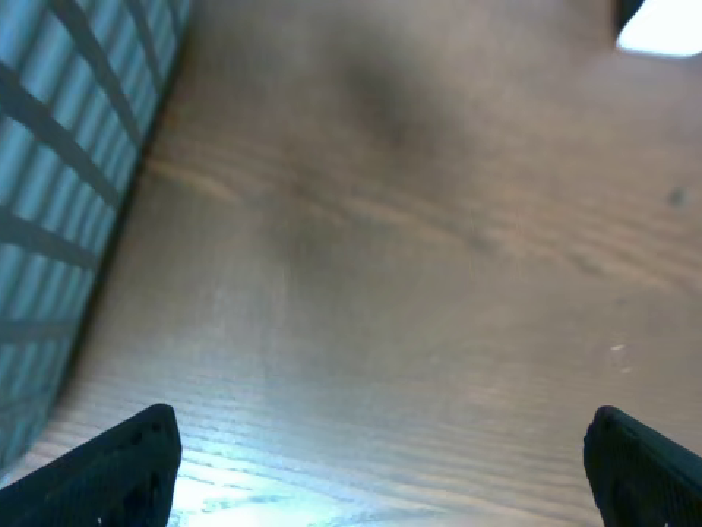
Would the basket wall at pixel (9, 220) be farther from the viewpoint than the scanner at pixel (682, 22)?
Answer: No
